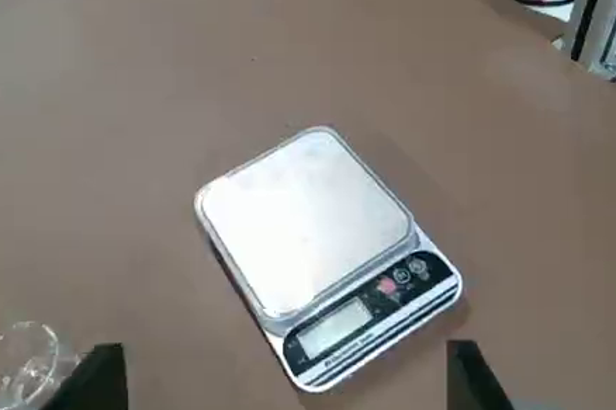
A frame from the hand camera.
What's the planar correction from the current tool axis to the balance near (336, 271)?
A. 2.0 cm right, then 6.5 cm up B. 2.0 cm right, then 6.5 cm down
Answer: B.
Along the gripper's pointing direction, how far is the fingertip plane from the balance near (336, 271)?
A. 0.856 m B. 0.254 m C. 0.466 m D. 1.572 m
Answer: B.
